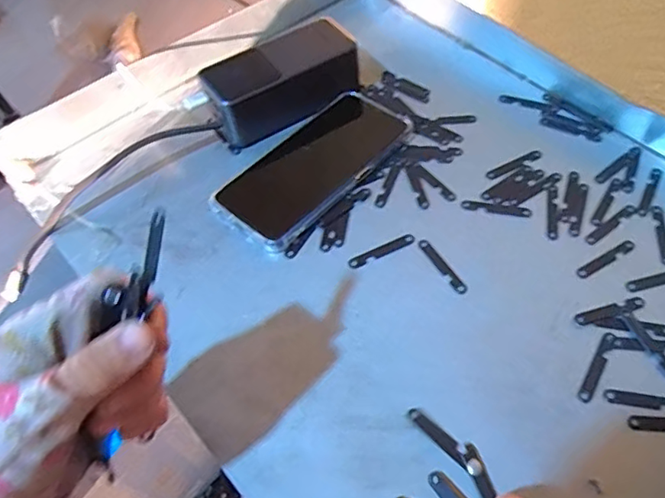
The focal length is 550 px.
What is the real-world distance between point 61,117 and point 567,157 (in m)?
0.411

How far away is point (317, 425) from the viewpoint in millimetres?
329

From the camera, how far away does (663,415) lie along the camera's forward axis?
31.1 centimetres

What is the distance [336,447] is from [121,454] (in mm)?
280

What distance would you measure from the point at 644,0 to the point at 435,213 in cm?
97.5

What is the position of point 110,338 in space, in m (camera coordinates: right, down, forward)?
(-0.092, 0.038, 0.239)

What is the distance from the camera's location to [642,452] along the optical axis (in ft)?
0.986

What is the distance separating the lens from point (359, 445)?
319 millimetres

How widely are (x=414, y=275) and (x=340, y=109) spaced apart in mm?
202

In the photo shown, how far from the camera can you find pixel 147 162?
46.8 centimetres

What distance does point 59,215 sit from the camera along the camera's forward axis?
43.6 centimetres

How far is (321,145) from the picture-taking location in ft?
1.697

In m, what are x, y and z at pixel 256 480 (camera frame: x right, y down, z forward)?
(-0.042, 0.132, 0.313)

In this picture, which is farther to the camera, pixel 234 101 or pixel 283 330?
pixel 234 101

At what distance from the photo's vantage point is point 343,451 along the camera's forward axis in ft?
1.046

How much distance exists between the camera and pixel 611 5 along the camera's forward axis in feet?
3.703

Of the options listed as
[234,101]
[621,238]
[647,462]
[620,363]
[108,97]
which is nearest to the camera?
[647,462]

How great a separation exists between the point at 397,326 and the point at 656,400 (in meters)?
0.164

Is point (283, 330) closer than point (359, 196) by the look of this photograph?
Yes

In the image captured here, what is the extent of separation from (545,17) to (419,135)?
1.030 metres

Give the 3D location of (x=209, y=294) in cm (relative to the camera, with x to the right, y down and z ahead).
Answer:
(-8.4, 3.2, 39.1)

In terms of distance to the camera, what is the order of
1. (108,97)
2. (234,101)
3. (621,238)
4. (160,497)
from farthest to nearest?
(160,497), (108,97), (234,101), (621,238)

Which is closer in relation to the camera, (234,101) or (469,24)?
(234,101)
